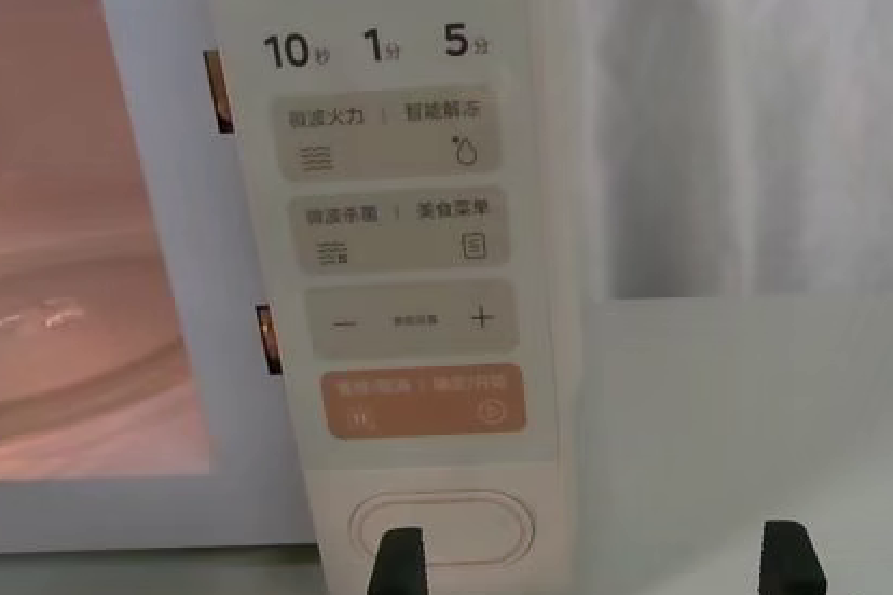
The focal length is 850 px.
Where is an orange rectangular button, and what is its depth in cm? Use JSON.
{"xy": [479, 397], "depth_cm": 24.8}
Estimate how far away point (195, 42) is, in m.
0.21
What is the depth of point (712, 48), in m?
0.55
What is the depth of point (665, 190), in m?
0.58
